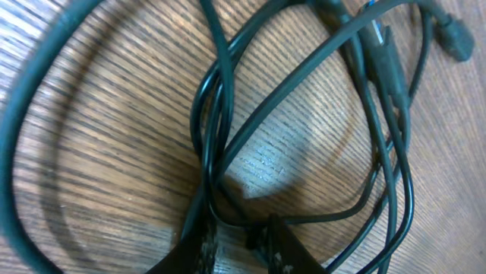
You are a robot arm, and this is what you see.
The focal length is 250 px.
Input: gripper has to go right for the small plug at (454, 38)?
Output: Yes
Input: Along the gripper's pointing direction, would the small plug at (454, 38) lie beyond a 0.023 metres advance?
Output: Yes
Input: Should the gripper go up or down in the onboard camera view so it's aimed squarely at the small plug at (454, 38)?
Output: Up
